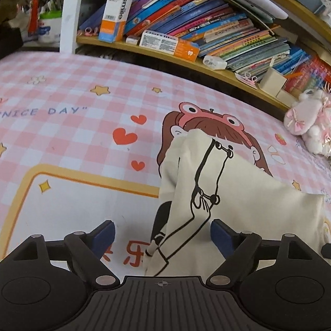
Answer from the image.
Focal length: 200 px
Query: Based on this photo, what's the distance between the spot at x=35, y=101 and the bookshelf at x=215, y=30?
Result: approx 0.451 m
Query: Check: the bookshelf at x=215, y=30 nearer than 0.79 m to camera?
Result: Yes.
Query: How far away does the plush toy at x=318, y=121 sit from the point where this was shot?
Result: The depth is 0.393 m.
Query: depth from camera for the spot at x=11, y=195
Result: Close to 0.157 m.
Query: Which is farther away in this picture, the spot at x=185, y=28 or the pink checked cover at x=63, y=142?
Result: I'd go with the spot at x=185, y=28.
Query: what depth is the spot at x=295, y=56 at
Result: Close to 0.419 m.
